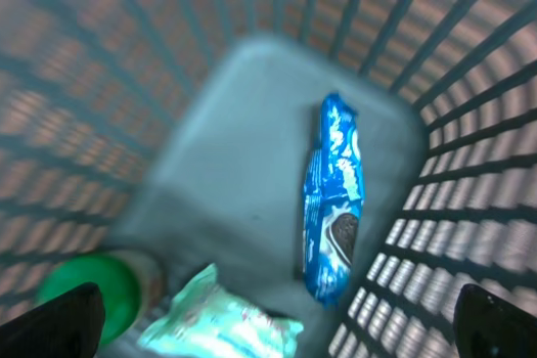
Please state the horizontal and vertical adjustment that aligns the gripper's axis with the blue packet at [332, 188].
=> Move 5.3 centimeters to the right and 6.3 centimeters down.
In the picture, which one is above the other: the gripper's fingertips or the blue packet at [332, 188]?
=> In the picture, the blue packet at [332, 188] is above the gripper's fingertips.
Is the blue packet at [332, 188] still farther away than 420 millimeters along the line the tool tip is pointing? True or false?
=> False
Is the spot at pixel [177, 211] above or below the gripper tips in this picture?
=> The spot at pixel [177, 211] appears above the gripper tips in the picture.
